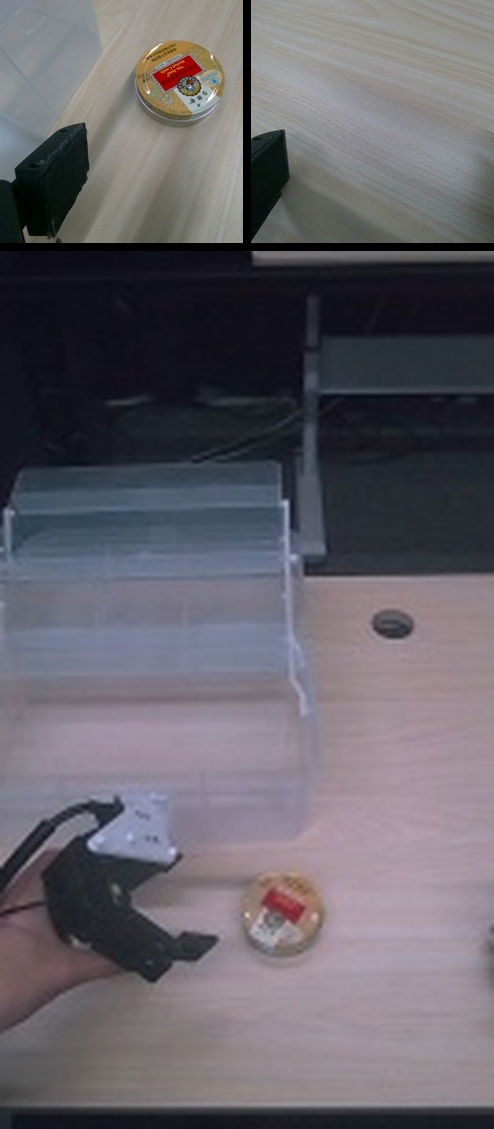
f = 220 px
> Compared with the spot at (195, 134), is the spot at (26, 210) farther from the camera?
Nope.
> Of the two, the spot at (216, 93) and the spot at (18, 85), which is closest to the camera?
spot at (18, 85)
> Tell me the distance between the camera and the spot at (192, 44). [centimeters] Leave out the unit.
17.7
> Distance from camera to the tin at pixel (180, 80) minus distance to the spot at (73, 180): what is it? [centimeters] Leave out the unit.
8.0
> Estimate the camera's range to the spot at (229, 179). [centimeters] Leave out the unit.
15.5
